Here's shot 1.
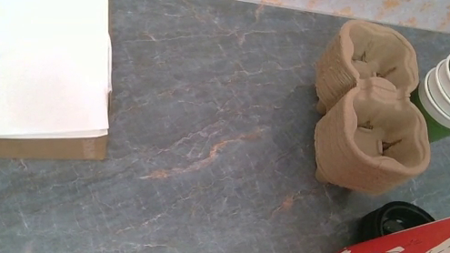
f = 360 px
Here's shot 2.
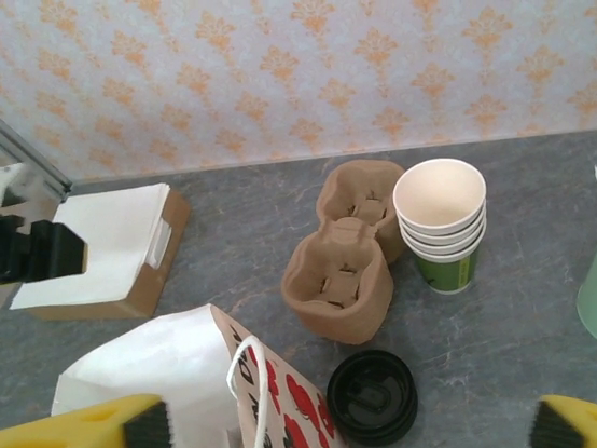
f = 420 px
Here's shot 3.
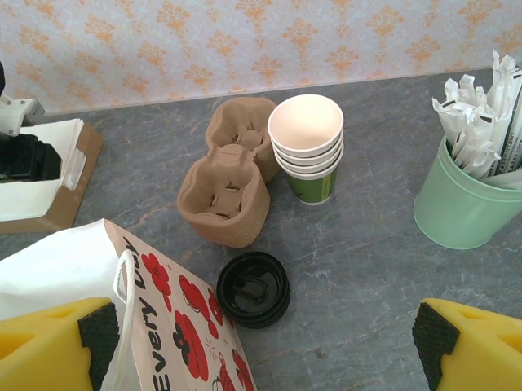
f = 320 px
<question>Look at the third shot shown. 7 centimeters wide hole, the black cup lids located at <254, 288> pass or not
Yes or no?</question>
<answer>No.</answer>
